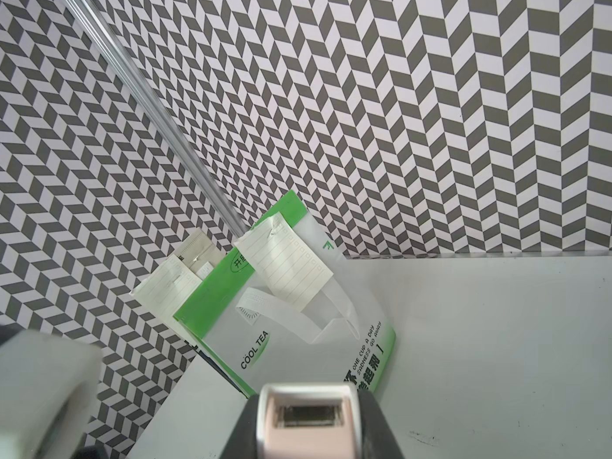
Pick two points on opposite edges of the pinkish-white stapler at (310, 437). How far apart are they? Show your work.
Physical size ≈ 2.7 cm
Opposite edges: (256, 437), (362, 437)
Apparent size = 362 - 256 = 106 px
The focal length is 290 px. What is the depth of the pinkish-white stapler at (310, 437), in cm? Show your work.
Distance = focal length · physical size / apparent size = 290 · 2.7 / 106 = 7.4 cm
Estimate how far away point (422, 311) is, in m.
0.46
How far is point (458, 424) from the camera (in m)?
0.33
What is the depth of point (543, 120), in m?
0.34
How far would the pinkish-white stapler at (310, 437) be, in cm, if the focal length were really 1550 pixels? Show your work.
Distance = focal length · physical size / apparent size = 1550 · 2.7 / 106 = 39.5 cm
